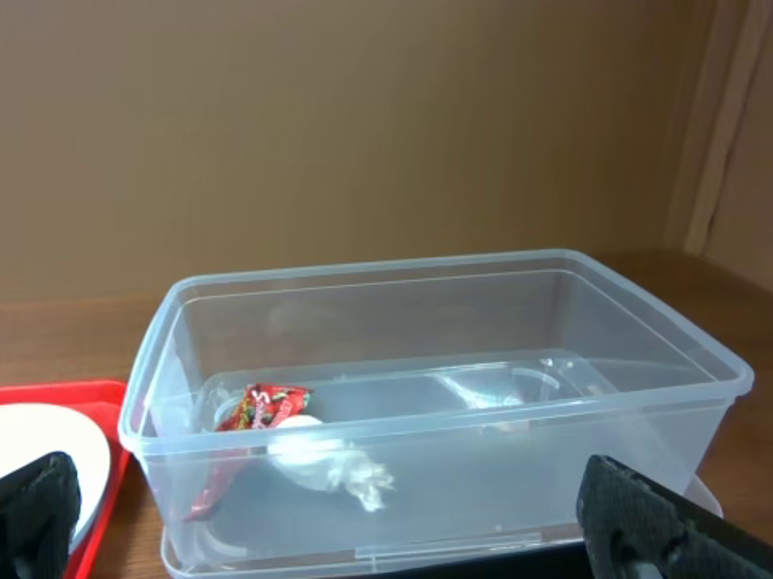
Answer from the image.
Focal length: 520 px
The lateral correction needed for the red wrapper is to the left.
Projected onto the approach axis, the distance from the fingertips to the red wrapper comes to 249 mm.
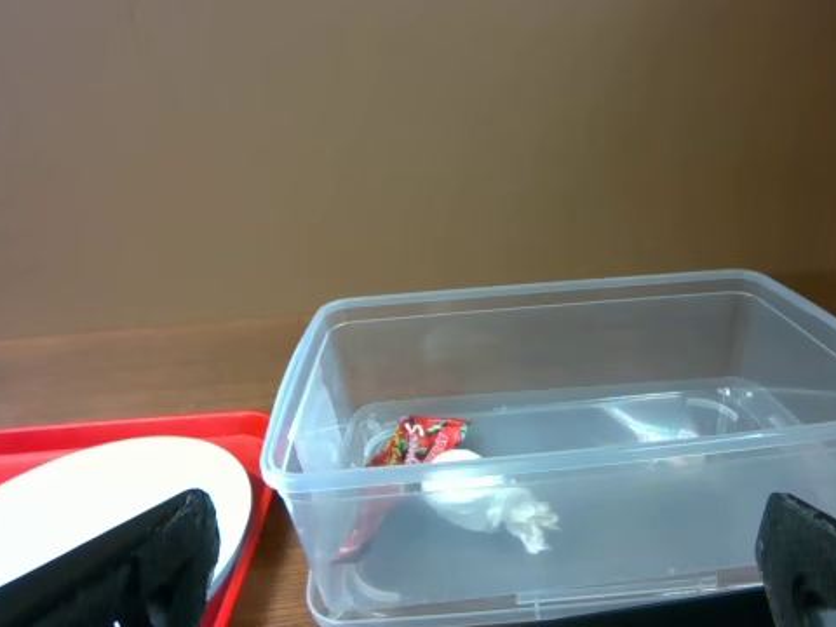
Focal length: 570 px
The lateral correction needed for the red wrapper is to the left.
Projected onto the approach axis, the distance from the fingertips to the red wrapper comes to 249 mm.
